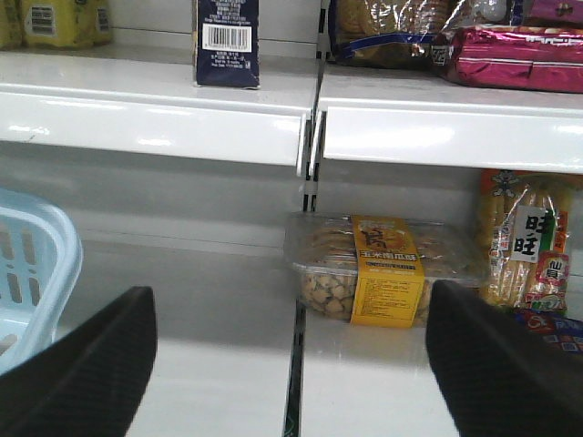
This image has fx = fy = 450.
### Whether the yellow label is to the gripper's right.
Yes

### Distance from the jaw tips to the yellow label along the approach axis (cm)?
33.4cm

